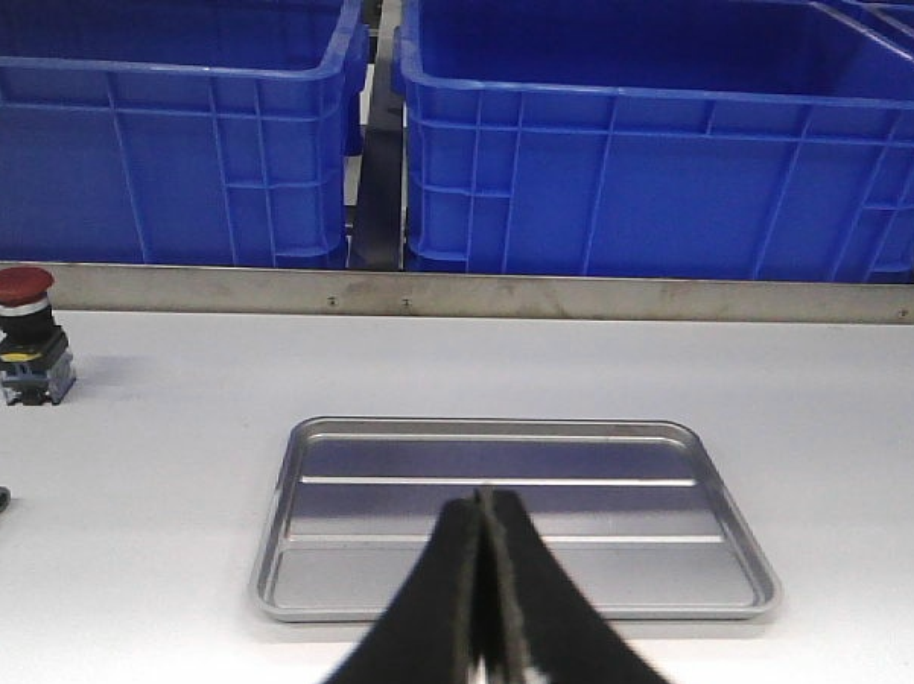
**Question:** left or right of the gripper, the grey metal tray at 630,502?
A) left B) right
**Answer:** B

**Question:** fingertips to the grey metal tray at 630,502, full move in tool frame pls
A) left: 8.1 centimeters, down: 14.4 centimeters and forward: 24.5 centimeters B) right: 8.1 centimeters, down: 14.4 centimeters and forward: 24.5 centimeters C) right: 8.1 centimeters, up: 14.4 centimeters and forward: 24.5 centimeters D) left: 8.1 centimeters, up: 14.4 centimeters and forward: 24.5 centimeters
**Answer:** B

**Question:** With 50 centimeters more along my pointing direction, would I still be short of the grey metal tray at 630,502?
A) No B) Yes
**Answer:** A

